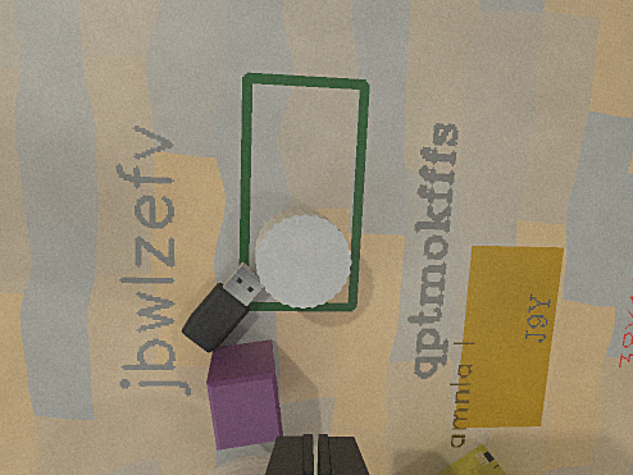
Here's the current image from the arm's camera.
| the cap at (301, 257) range from camera | 18.3 cm |
| camera depth of the block at (244, 394) | 17.7 cm |
| 3D distance between the cap at (301, 257) and the point at (204, 433) | 9.0 cm |
| true distance the block at (244, 394) to the plug at (223, 309) | 3.5 cm |
